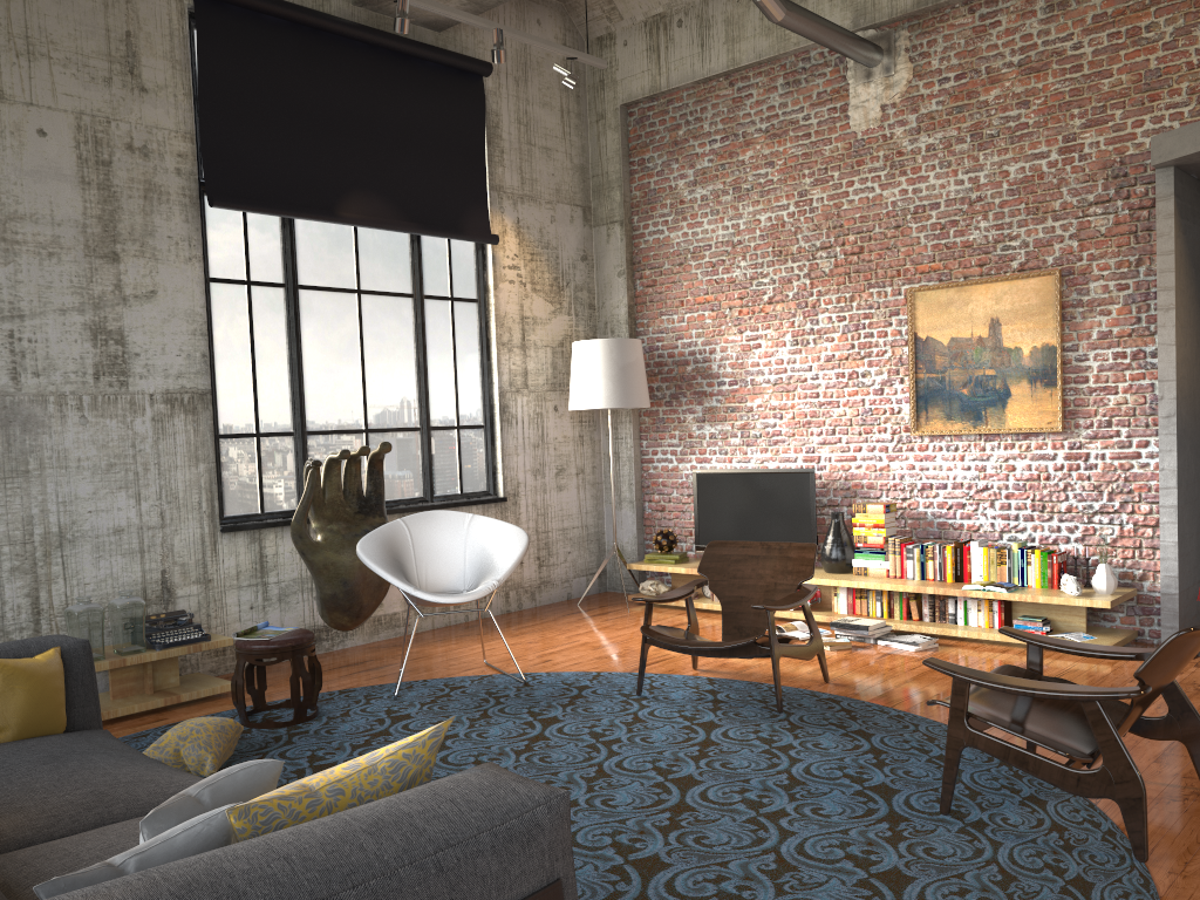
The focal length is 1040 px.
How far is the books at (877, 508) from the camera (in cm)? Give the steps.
Endpoints: (853, 508), (896, 507)
True span: about 31.5 cm
Apparent span = sqrt((896 - 853)^2 + (508 - 507)^2) = 43 px
Distance from the camera = focal length * true span / apparent span = 1040 * 31.5 / 43 = 761.9 cm
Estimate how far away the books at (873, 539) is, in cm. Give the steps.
Endpoints: (854, 537), (889, 536)
True span: about 25.6 cm
Apparent span = sqrt((889 - 854)^2 + (537 - 536)^2) = 35 px
Distance from the camera = focal length * true span / apparent span = 1040 * 25.6 / 35 = 760.7 cm
